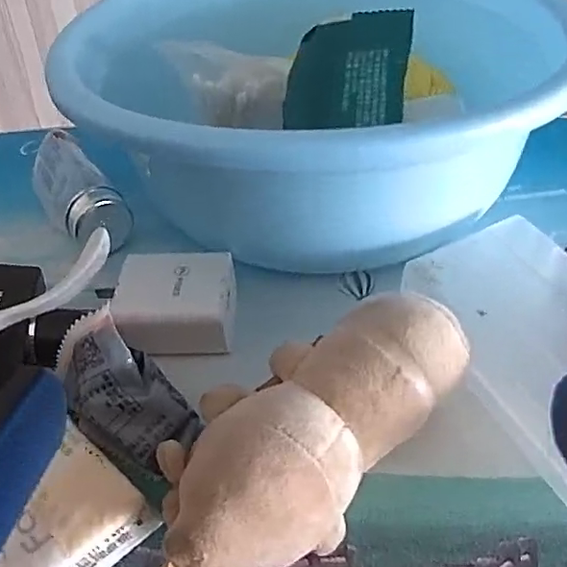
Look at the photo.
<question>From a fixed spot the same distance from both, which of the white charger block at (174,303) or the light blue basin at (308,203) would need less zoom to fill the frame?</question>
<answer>the light blue basin</answer>
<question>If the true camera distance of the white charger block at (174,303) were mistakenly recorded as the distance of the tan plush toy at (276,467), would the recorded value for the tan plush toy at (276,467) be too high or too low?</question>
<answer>too high</answer>
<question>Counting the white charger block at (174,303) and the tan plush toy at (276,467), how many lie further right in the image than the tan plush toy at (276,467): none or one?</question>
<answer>none</answer>
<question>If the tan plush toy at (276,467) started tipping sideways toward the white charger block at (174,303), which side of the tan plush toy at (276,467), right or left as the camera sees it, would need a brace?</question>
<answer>left</answer>
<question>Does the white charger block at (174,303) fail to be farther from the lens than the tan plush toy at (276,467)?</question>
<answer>no</answer>
